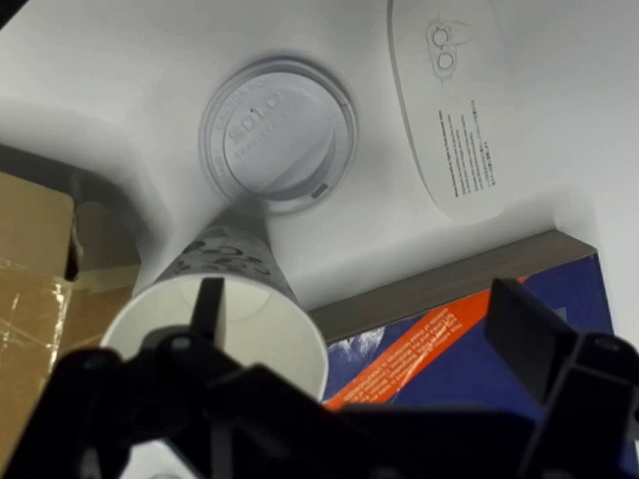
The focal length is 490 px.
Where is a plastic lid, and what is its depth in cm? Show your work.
Position in the image: (277, 128)
Edges: (242, 206), (312, 66)
Size in the image = sqrt((312 - 242)^2 + (206 - 66)^2) = 157 px
Real size: about 8.8 cm
Depth = focal length * real size / size in the image = 490 * 8.8 / 157 = 27.5 cm
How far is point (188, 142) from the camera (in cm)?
28.6
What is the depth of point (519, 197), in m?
0.299
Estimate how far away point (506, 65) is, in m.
0.274
